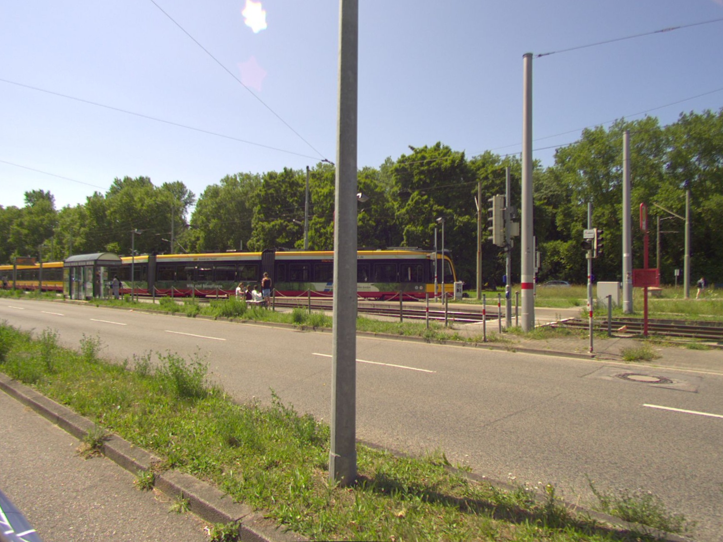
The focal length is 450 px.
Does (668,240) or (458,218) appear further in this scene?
(668,240)

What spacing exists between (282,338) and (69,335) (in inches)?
234

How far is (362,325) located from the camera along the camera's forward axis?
45.0 feet

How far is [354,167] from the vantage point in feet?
10.1

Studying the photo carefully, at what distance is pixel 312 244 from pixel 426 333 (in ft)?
134

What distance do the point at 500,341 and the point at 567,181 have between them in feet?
208

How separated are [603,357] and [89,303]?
27389mm

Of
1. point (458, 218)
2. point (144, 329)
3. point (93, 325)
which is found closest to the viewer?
point (144, 329)

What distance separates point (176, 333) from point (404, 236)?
36.1 m

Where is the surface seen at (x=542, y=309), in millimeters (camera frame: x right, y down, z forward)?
(9060, 1856, 23002)

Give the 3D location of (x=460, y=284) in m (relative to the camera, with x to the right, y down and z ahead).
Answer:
(6.11, 0.80, 28.18)

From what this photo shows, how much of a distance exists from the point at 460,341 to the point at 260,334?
604 cm

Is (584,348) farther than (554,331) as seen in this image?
No

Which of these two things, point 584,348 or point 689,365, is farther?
point 584,348

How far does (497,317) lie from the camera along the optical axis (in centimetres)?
1931

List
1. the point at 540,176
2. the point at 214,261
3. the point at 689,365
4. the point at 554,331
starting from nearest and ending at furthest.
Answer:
the point at 689,365
the point at 554,331
the point at 214,261
the point at 540,176

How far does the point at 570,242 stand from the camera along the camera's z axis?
63.0 m

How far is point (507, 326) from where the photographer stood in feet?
48.4

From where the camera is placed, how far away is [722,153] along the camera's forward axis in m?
57.7

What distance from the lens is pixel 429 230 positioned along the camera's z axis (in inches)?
1813

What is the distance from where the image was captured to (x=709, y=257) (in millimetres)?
61982

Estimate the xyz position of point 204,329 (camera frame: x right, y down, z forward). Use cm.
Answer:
(-522, 188, 1482)

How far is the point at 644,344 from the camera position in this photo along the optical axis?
391 inches
